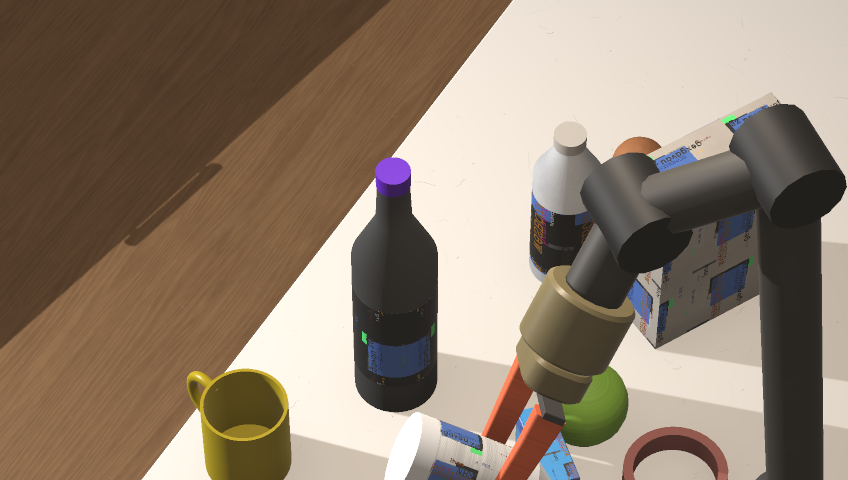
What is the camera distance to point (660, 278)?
2888 mm

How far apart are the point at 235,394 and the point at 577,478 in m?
0.321

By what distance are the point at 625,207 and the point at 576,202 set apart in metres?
0.590

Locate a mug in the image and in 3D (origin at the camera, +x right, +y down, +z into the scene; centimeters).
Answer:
(243, 424), at (-16.4, 16.8, 291.4)

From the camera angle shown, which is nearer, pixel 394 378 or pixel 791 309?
pixel 791 309

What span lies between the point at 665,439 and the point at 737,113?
11.81 inches

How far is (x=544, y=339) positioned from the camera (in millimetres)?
2364

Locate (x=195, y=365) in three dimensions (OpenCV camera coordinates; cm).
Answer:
(-28.7, 15.8, 403.1)

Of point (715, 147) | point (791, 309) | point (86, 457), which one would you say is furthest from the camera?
point (86, 457)

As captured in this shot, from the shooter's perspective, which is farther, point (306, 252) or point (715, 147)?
point (306, 252)

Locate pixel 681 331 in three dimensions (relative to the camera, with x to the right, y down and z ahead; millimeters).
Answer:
(239, 85, 2974)

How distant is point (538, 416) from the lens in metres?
2.360

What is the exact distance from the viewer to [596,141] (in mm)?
3126

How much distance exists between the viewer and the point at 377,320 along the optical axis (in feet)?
9.260

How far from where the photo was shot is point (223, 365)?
4.031 metres

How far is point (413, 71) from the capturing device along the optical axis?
14.214ft

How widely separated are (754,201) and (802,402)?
10.55 inches

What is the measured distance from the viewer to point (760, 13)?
3.229m
